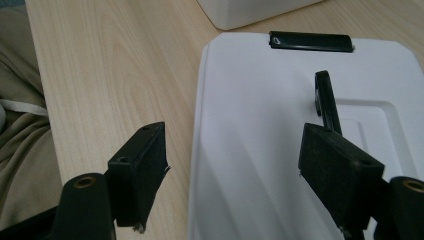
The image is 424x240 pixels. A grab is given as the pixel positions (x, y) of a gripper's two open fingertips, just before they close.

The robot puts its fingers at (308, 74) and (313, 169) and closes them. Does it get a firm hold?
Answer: Yes

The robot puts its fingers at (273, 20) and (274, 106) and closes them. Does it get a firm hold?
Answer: No

